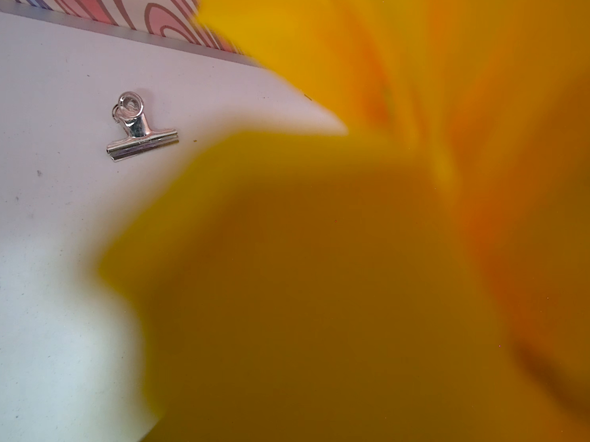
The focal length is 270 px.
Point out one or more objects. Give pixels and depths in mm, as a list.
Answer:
- silver binder clip (141, 131): 293 mm

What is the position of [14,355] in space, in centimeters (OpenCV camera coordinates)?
(-20.1, 9.1, 22.0)

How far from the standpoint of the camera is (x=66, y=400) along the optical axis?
0.729 ft

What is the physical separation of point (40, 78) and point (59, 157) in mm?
83

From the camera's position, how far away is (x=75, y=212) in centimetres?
25.9

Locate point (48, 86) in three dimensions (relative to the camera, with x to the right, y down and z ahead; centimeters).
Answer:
(-23.8, -12.4, 28.3)

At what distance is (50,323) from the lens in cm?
23.2

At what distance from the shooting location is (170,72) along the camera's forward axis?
0.338m

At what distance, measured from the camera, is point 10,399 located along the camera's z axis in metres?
0.213

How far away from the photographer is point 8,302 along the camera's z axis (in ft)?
0.746

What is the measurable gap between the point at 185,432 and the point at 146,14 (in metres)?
0.423

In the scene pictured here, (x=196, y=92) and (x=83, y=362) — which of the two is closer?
(x=83, y=362)

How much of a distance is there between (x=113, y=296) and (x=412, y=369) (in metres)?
0.252

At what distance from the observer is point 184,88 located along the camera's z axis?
0.338 m

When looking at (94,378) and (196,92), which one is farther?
(196,92)

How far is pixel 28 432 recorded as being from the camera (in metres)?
0.212

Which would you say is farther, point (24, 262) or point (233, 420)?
point (24, 262)

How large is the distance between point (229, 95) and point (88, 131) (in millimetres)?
158
